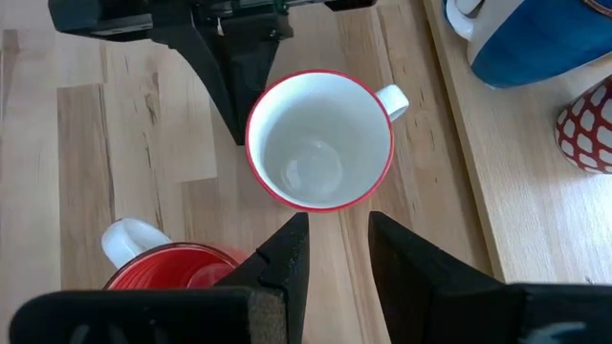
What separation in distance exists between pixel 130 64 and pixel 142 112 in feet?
0.161

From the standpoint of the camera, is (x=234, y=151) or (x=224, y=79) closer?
(x=224, y=79)

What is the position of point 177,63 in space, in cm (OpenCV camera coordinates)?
(-12.6, -10.3, 28.7)

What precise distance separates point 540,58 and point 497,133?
6.7 cm

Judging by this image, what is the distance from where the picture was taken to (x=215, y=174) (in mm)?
271

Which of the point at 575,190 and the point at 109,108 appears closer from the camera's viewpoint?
the point at 575,190

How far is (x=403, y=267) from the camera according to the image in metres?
0.074

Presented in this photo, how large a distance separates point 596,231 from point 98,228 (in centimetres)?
40.1

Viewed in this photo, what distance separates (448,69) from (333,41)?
0.113 meters

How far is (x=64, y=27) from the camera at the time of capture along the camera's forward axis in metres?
0.167

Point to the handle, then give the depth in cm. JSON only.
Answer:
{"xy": [392, 96], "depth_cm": 19.4}

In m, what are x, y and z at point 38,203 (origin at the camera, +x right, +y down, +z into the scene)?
(-0.227, 0.024, 0.255)

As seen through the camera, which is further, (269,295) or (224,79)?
(224,79)

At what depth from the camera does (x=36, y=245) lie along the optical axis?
24.8 cm

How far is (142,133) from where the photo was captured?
27.2cm

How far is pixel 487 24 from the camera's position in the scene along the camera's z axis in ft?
0.701

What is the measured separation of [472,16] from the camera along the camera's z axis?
0.228 m

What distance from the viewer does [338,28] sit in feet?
1.009
